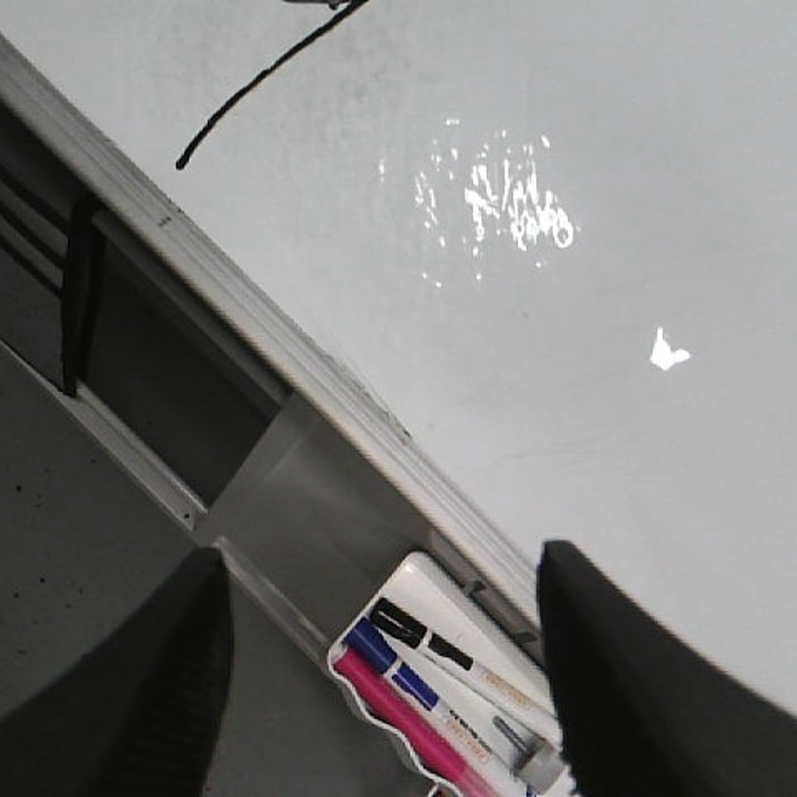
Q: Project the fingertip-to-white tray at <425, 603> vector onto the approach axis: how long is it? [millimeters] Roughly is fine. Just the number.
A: 292
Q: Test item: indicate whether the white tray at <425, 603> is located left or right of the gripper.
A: right
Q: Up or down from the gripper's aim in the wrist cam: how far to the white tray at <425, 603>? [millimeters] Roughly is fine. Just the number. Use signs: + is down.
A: +211
